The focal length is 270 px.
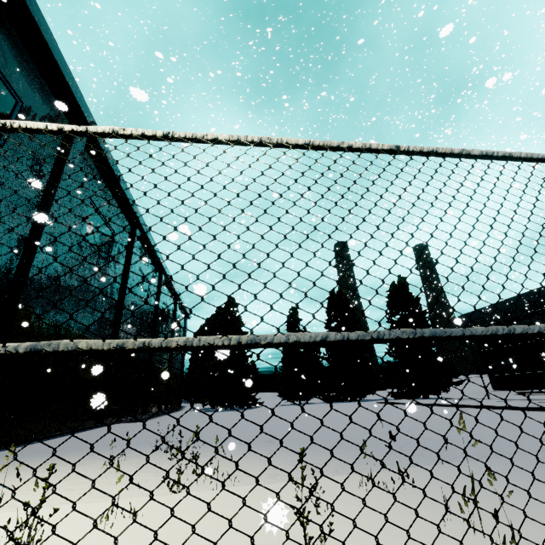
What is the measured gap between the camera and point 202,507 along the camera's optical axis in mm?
2961

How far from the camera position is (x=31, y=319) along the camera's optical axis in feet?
39.1

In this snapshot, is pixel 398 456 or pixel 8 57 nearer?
pixel 398 456

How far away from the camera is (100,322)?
18.1 metres

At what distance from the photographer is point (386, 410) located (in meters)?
16.2

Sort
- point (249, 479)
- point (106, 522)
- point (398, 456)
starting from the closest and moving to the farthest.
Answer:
point (106, 522) < point (249, 479) < point (398, 456)

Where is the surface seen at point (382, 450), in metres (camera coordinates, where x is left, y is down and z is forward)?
(-2.38, 3.83, 5.88)

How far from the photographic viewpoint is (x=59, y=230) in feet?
45.2

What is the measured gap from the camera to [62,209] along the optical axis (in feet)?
43.4

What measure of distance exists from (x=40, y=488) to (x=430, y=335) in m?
6.58

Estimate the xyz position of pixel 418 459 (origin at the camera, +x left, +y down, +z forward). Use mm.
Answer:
(-2669, 3416, 4980)

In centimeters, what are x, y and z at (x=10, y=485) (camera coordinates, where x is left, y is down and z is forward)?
(471, 384, 491)

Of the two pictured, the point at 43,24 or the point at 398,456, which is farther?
the point at 43,24

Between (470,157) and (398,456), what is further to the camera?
(398,456)

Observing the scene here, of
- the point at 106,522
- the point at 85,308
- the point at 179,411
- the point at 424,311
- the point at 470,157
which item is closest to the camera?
the point at 470,157

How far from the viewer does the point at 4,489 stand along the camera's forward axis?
185 inches

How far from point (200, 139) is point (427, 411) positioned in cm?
1633

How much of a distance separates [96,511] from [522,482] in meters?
4.83

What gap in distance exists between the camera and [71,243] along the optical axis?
1490 cm

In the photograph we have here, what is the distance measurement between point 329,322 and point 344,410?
17.4m

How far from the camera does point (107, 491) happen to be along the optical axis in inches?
167

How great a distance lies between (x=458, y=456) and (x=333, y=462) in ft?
7.51

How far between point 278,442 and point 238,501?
5.10 metres
